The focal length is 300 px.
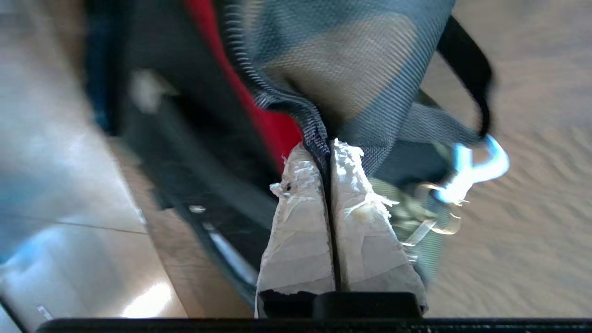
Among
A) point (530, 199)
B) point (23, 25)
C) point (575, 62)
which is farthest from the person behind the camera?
point (23, 25)

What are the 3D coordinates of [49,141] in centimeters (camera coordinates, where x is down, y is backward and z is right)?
(-6.3, -66.6, -55.7)

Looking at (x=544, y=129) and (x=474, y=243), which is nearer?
(x=544, y=129)

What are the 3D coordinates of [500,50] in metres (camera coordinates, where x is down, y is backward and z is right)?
(-0.097, -0.240, 0.167)

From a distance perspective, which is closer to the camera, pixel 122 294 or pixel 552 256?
pixel 552 256

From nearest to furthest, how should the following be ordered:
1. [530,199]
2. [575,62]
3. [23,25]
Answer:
1. [575,62]
2. [530,199]
3. [23,25]

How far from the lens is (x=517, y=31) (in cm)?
23.0

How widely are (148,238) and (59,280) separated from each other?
718 mm

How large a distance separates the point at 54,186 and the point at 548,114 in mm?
971

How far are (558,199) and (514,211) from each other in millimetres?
35

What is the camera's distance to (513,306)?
32.5 cm

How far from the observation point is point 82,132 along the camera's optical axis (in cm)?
58.9

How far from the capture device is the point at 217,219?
26.1 centimetres

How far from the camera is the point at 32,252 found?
3.418ft

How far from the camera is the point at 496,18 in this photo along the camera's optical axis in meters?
0.232

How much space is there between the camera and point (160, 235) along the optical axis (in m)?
0.613

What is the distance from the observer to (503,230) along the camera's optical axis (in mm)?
297

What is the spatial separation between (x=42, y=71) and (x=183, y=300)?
55.9 centimetres

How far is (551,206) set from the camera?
26.8 cm

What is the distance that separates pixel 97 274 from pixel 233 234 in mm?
851

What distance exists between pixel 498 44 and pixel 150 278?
79.1 centimetres

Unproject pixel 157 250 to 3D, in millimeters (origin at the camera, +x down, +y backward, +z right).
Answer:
(178, -643, -301)

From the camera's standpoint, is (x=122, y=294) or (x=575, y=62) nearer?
(x=575, y=62)
